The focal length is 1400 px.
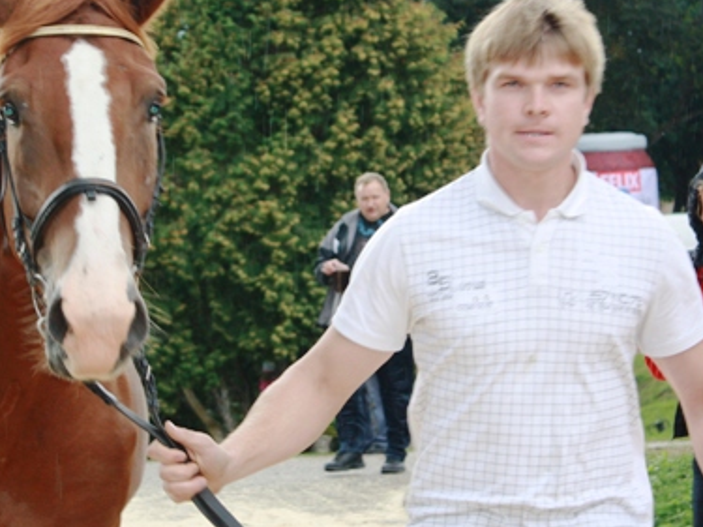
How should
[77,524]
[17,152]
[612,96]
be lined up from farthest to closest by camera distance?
[612,96] → [77,524] → [17,152]

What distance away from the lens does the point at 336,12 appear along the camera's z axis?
18.7m

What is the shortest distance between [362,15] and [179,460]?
1673 cm

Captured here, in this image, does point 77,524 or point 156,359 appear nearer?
point 77,524

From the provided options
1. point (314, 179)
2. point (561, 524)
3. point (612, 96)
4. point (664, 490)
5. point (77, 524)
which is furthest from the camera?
point (612, 96)

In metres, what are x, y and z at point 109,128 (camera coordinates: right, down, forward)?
(-0.51, -0.29, 2.96)

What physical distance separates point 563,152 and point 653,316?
351mm

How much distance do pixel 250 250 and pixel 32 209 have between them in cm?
1531

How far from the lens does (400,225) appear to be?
8.65ft

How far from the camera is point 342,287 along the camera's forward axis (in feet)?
32.4

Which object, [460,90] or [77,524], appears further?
[460,90]

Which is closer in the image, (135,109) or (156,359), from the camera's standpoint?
(135,109)

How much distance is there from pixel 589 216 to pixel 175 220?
1629 cm

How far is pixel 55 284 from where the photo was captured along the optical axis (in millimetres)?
2725

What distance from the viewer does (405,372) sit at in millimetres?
10088

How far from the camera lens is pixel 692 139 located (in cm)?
4422

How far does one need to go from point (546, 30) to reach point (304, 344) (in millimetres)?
15932

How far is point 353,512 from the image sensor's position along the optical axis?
9526 millimetres

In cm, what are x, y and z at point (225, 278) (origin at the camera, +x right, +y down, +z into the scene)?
(-167, 20, 1857)

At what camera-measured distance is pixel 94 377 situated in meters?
2.64

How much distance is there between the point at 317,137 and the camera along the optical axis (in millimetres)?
18698

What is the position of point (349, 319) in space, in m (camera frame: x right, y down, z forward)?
(0.00, 0.11, 2.63)

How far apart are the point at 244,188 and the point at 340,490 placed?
823 centimetres
